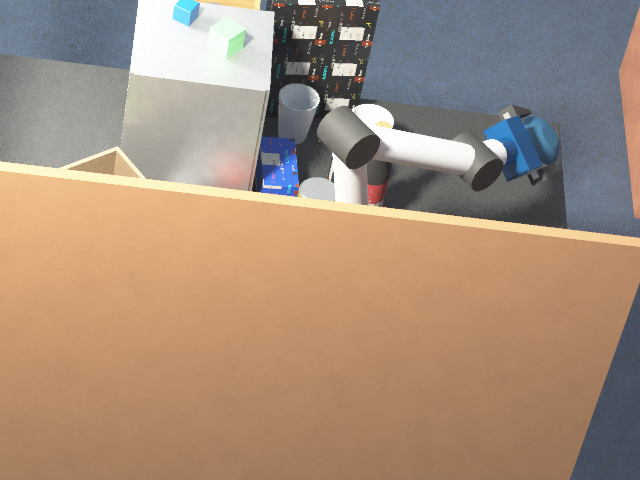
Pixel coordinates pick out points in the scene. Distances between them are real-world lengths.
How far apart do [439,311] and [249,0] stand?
30.74 inches

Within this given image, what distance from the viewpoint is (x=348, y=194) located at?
3.980 m

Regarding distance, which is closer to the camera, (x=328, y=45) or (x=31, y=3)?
(x=328, y=45)

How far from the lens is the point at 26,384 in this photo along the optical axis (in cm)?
403.5

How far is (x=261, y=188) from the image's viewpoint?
4.291 m

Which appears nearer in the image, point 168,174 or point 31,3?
point 168,174

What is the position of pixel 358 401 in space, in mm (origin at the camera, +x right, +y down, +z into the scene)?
(65, 273, 4052)

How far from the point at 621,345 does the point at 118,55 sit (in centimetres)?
145.8

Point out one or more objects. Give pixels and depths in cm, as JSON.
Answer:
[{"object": "cup", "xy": [296, 111], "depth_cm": 439.2}, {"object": "box", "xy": [277, 167], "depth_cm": 430.5}]

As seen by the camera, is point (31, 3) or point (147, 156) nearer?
point (147, 156)

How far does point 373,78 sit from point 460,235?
232.1cm

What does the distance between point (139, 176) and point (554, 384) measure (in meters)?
0.790

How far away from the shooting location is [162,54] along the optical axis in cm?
410.8

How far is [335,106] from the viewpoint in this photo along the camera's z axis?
4.510 metres

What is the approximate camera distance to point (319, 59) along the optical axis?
14.495ft

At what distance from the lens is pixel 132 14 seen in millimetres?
6083

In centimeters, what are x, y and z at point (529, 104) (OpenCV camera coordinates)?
(53.1, -34.4, 606.9)

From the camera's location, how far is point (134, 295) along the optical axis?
3875mm
